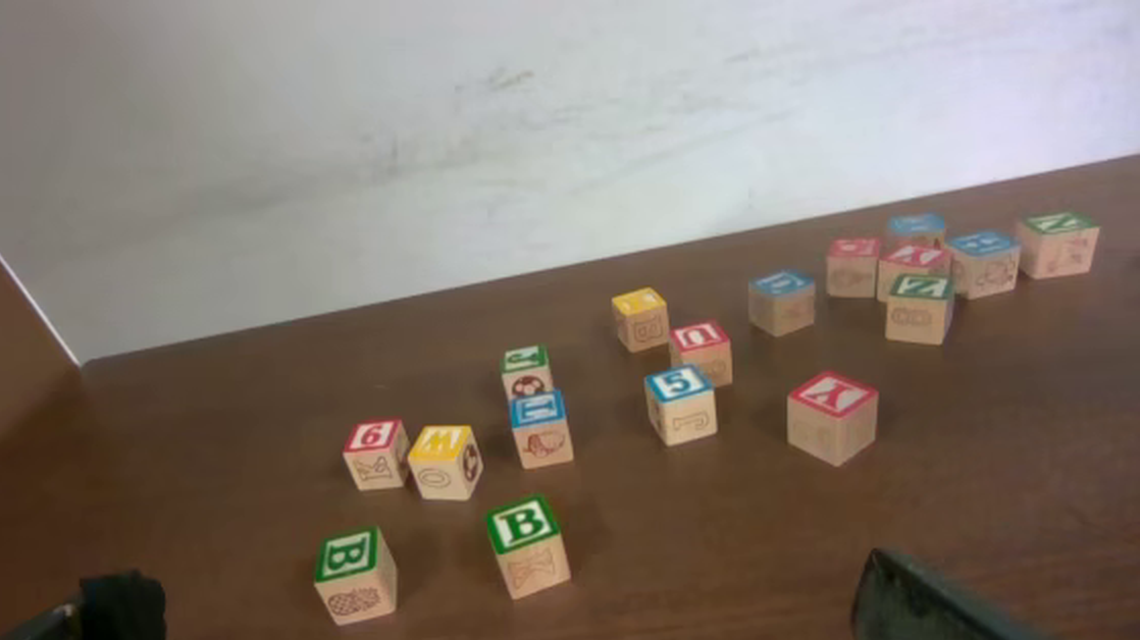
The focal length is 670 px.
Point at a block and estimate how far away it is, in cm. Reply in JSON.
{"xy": [531, 557], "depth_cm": 29.7}
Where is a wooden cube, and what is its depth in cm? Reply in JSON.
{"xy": [828, 404], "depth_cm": 32.3}
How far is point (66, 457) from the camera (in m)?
0.536
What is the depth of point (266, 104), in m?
0.566
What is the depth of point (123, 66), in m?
0.559
